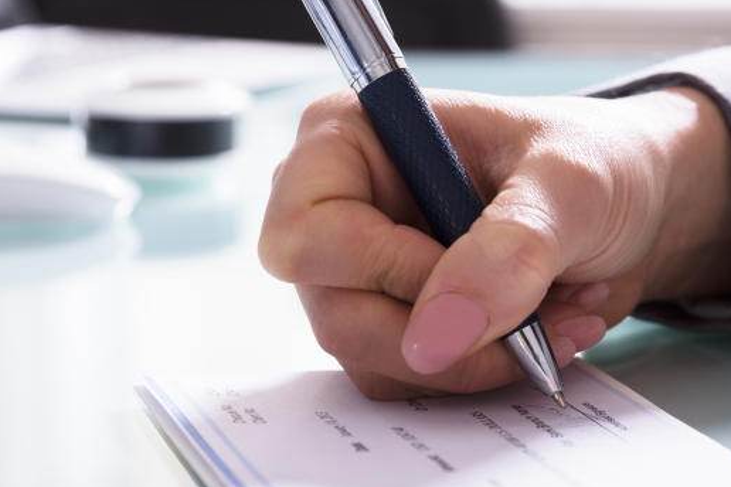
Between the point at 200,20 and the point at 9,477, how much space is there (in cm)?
134

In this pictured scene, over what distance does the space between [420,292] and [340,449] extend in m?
0.06

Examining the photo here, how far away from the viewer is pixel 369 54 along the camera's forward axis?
496 millimetres

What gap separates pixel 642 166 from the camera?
0.51m

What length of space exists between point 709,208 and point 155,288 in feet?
0.71

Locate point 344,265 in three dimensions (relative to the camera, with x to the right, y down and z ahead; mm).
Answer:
(-6, 6, 470)

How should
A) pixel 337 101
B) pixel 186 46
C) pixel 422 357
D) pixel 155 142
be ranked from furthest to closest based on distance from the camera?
pixel 186 46
pixel 155 142
pixel 337 101
pixel 422 357

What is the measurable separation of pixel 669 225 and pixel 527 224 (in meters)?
0.10

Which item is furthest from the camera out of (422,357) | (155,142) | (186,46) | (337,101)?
(186,46)

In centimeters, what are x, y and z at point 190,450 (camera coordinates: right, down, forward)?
(-5, 6, 44)

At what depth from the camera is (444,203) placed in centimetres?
48

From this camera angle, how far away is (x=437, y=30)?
1.51m

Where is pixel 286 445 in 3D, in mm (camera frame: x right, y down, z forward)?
(-21, 54, 432)

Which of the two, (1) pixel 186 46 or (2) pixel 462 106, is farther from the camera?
(1) pixel 186 46

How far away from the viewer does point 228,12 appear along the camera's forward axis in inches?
68.2

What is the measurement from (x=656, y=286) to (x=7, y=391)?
0.21 metres

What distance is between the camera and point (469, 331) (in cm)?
44

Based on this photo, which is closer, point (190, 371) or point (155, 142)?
point (190, 371)

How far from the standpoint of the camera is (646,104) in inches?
21.7

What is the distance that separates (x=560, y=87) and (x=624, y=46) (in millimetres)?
550

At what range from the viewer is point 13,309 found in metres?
0.60

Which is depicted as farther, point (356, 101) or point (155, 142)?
point (155, 142)

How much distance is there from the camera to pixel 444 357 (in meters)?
0.44
